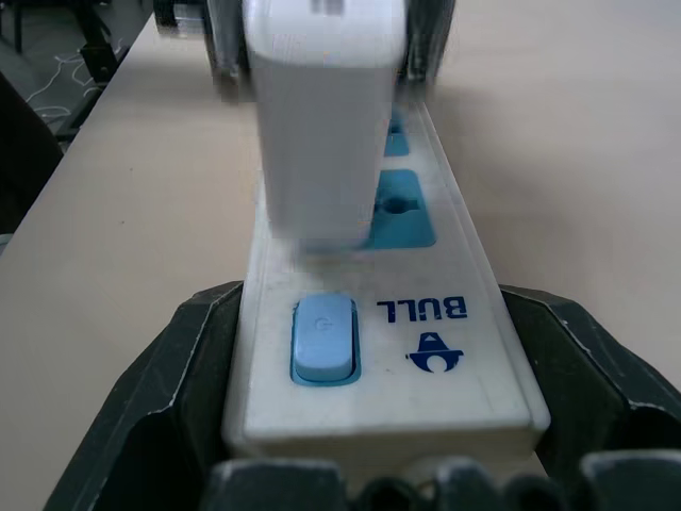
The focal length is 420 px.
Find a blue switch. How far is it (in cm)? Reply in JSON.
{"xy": [322, 325], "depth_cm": 7.9}
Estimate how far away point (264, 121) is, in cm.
6.8
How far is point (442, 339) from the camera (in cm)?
7.8
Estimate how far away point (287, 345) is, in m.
0.078
